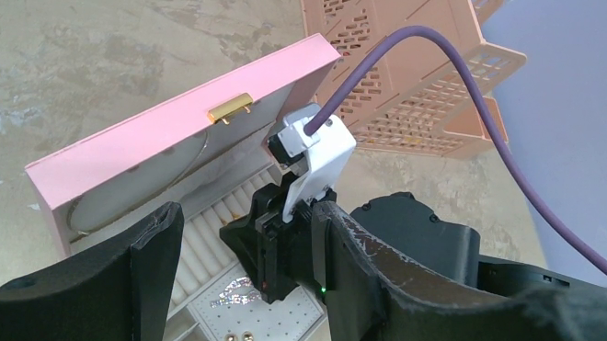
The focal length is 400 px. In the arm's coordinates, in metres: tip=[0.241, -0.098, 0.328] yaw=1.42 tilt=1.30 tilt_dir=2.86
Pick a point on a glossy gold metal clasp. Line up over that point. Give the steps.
Glossy gold metal clasp: pixel (223, 112)
Where the gripper would land: (131, 285)
Gap right in the picture ≈ 0.007 m
Gap up in the picture ≈ 0.078 m
Picture right, in the arm's axes = (cos(yaw), sin(yaw)) = (cos(1.42), sin(1.42)) = (0.150, 0.989)
Picture up, in the arm's axes = (-sin(yaw), cos(yaw)) = (-0.989, 0.150)
Move = gap right × picture right + gap up × picture up = 0.007 × (0.150, 0.989) + 0.078 × (-0.989, 0.150) = (-0.076, 0.019) m
Target = tip + move = (0.241, -0.098) + (-0.076, 0.019) = (0.165, -0.079) m
Distance to move = √((-0.076)² + 0.019²) = 0.078 m
Lined up before moving (within 0.02 m)? 0.078 ≥ 0.02, so no
